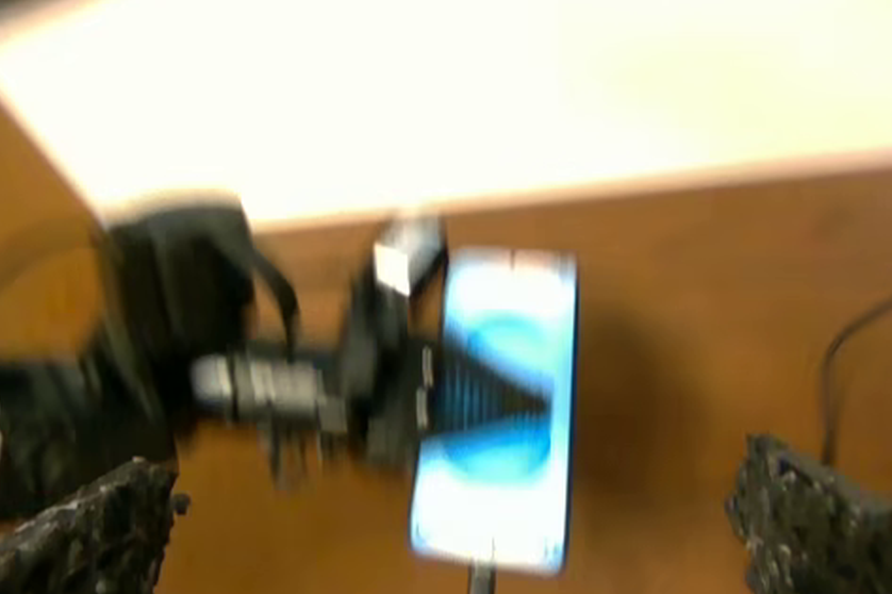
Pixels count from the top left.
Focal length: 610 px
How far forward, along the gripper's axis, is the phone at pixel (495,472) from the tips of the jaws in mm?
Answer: About 158 millimeters
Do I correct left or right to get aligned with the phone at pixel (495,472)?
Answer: Right
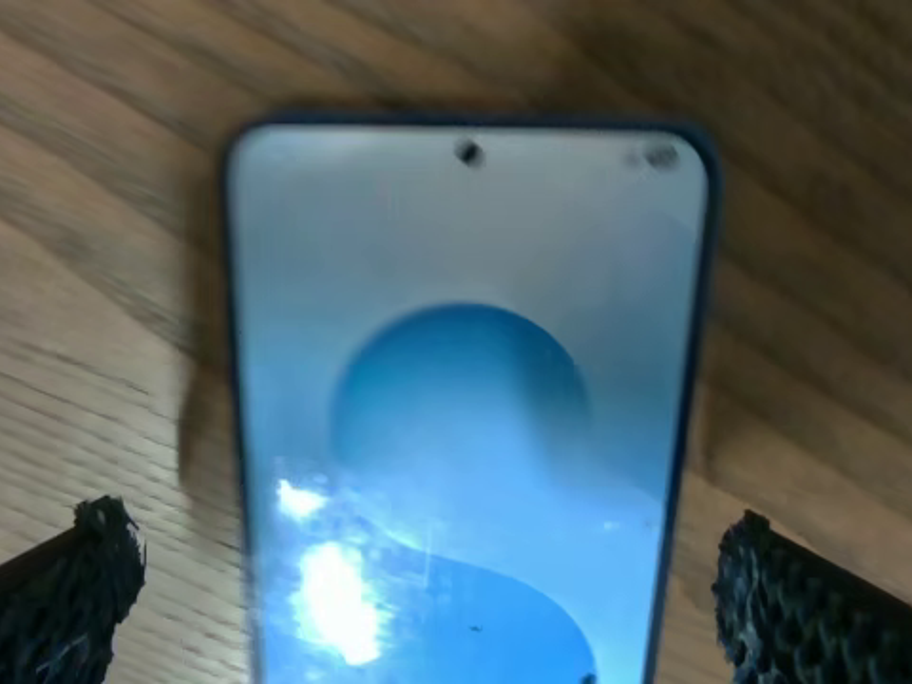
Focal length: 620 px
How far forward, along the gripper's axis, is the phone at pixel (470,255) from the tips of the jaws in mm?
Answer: About 23 millimeters
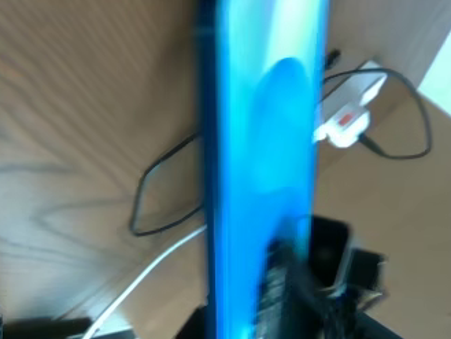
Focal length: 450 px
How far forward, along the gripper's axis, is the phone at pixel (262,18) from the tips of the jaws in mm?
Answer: About 56 millimeters
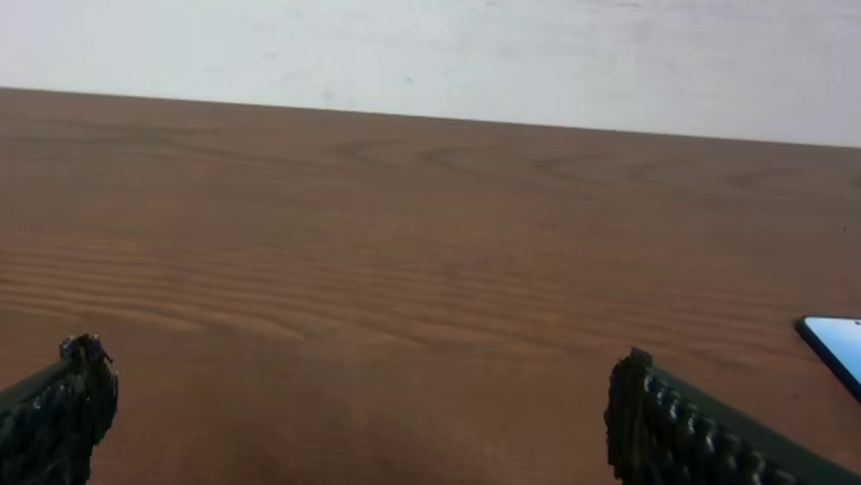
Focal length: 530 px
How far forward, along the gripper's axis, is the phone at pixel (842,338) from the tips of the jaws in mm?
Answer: About 189 millimeters
